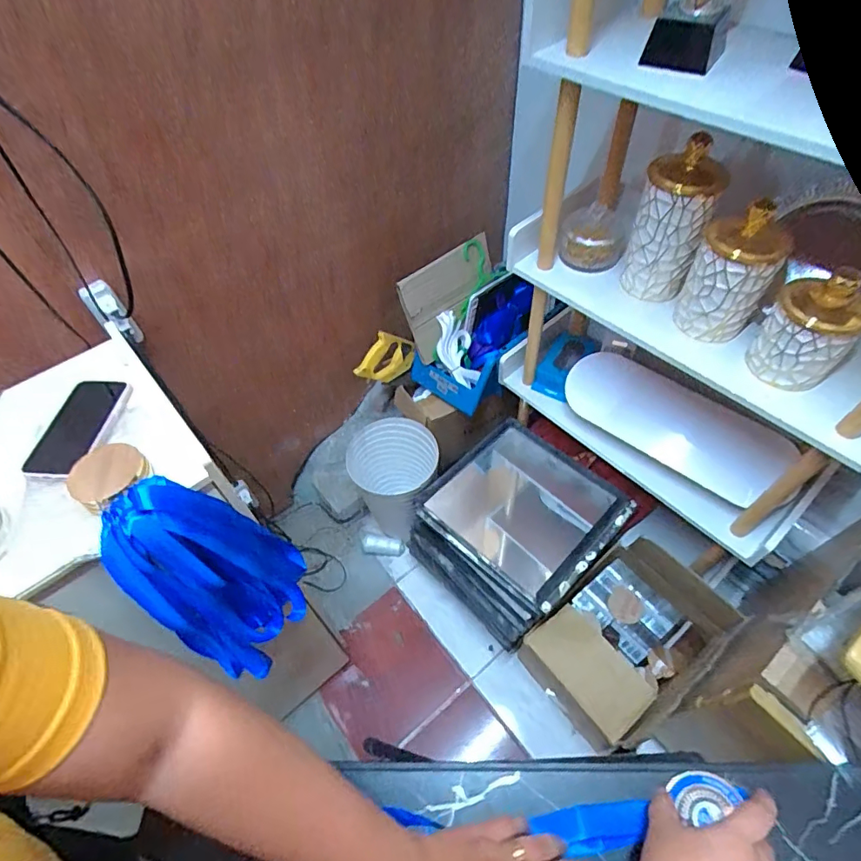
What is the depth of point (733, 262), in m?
0.649
